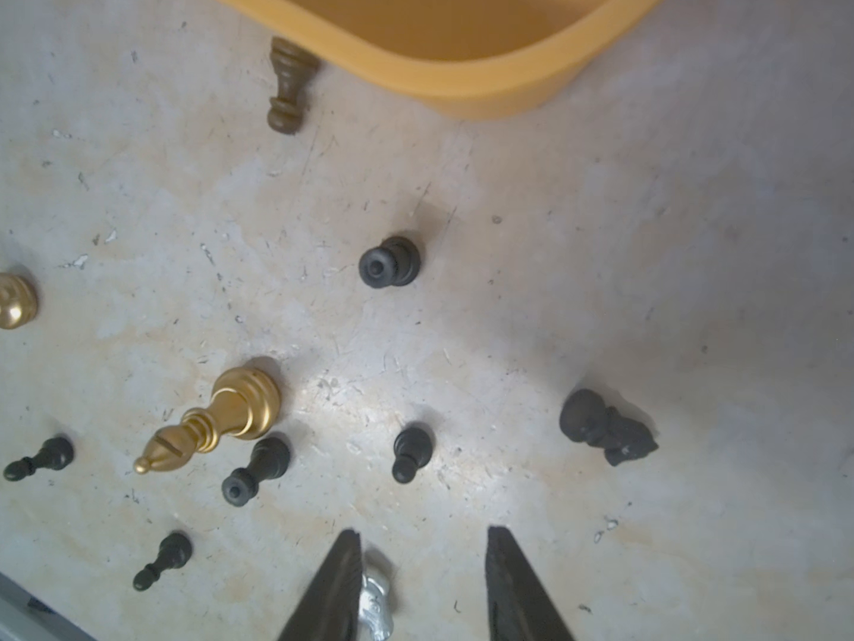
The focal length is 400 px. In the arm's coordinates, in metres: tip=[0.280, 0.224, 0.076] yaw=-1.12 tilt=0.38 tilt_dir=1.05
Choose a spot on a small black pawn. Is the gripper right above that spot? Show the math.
Small black pawn: pixel (57, 451)
Where the gripper would land: (464, 417)
Gap right in the picture: about -0.202 m
Gap up in the picture: about -0.033 m
Picture right, in the arm's axes = (cos(yaw), sin(yaw)) = (cos(-1.12), sin(-1.12)) = (0.436, -0.900)
Picture up, in the arm's axes = (-sin(yaw), cos(yaw)) = (0.900, 0.436)
Move = gap right * picture right + gap up * picture up = -0.202 * (0.436, -0.900) + (-0.033) * (0.900, 0.436) = (-0.118, 0.167) m
Goal = tip + move = (0.280, 0.224) + (-0.118, 0.167) = (0.162, 0.391) m
Distance to move = sqrt((-0.118)^2 + 0.167^2) = 0.204 m
Lined up (within 0.02 m)? 0.204 >= 0.02, so no
